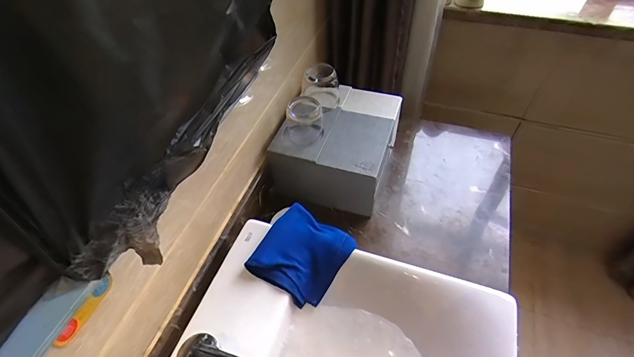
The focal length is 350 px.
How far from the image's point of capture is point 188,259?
55.0 centimetres

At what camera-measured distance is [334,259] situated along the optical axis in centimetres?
54.6

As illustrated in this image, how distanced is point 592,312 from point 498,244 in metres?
0.934

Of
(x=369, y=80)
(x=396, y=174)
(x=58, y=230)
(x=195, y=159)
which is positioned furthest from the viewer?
(x=369, y=80)

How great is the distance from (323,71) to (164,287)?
54.1 cm

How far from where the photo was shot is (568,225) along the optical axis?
139.2 cm

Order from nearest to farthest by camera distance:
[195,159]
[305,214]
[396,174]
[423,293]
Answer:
[195,159] < [423,293] < [305,214] < [396,174]

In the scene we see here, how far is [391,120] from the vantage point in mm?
759

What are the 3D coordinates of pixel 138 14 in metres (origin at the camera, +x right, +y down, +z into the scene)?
(-0.141, -0.130, 0.275)

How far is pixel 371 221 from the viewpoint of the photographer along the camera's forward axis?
746 millimetres

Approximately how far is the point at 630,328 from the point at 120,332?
1607 millimetres

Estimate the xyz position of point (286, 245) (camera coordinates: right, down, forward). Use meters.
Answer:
(-0.049, 0.106, 0.551)

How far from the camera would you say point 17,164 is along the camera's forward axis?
0.808ft

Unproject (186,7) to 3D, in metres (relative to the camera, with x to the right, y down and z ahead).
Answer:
(-0.118, -0.155, 0.315)

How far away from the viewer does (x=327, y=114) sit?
0.781m

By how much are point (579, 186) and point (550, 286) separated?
39.7cm

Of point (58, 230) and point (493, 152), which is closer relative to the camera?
point (58, 230)

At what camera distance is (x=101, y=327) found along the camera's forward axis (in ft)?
1.343

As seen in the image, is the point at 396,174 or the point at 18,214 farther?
the point at 396,174

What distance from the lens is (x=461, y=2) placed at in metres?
1.008

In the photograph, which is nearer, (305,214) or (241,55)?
(241,55)

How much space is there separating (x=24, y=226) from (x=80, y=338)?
0.177 m

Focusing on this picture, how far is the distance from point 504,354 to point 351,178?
1.209 ft
